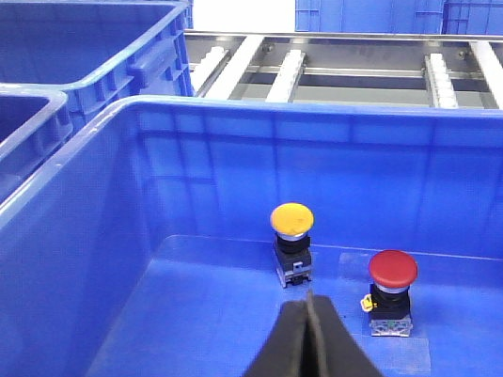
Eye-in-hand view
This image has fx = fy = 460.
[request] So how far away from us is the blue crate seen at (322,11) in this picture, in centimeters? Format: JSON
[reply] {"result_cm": 137.2}
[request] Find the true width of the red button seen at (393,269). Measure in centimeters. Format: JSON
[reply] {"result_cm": 3.7}
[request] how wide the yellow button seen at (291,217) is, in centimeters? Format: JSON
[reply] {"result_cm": 3.8}
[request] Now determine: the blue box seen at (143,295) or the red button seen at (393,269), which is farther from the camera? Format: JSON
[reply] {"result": "blue box"}
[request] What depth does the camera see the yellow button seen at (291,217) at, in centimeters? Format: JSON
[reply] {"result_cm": 41.5}
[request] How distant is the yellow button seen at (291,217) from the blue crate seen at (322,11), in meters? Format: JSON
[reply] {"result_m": 1.125}
